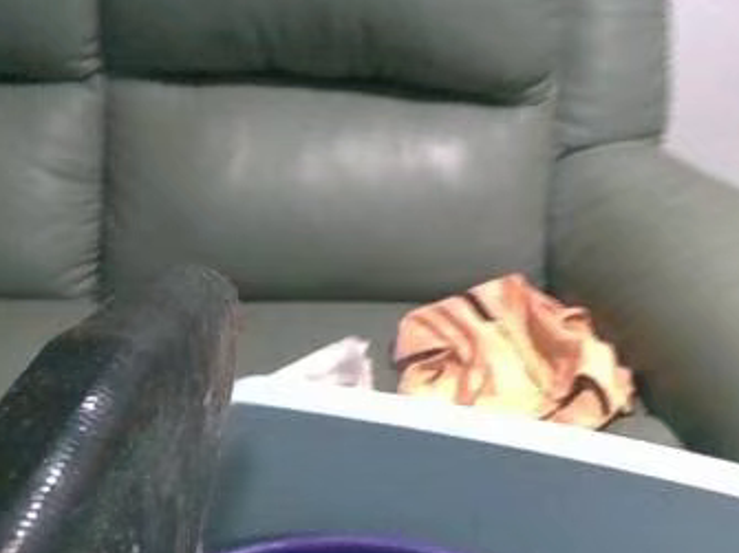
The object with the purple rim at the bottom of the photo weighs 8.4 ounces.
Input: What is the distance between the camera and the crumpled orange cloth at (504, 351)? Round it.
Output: 87 centimeters
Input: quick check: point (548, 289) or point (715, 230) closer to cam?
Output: point (715, 230)
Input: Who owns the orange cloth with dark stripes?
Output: The photo can't show who owns the cloth.
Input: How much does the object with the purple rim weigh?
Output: 8.4 ounces
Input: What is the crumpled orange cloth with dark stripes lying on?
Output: The seat of the sofa
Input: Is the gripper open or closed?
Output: It can't be told, because only one dark finger-like part is visible at the left.
